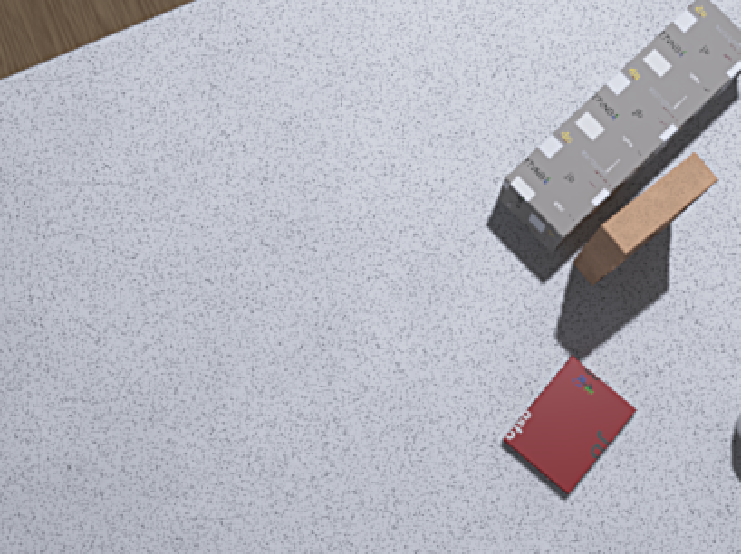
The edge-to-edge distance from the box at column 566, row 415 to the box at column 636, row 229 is 2 inches.
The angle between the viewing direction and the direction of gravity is 9°.
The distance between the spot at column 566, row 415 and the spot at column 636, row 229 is 7 inches.
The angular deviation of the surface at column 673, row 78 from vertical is 90°.
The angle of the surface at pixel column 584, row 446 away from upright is 90°.
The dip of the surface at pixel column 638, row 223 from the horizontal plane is 0°.
